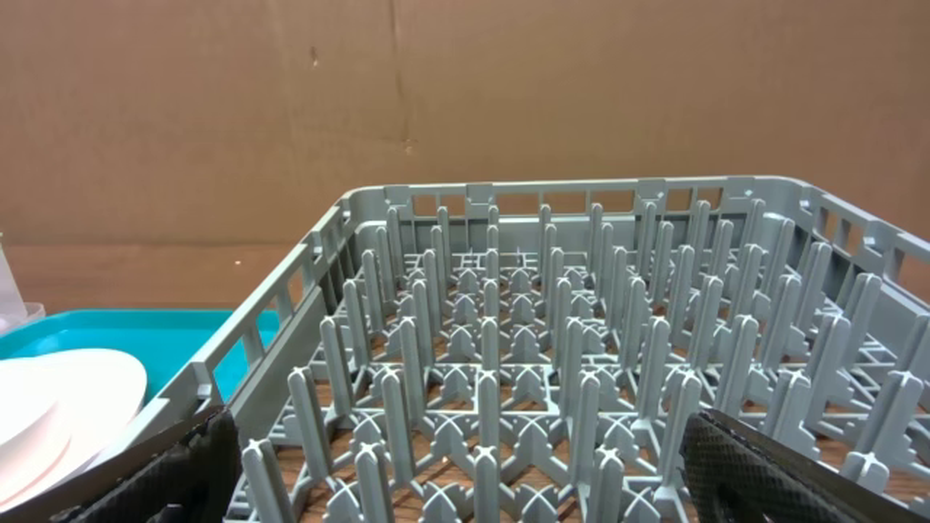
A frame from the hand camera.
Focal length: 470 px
am i left of the dish rack seen at (747, 329)
Yes or no?
yes
How far past the fingertips, in the pointing direction, is the dish rack seen at (747, 329)? Use millimeters. Digits only.
169
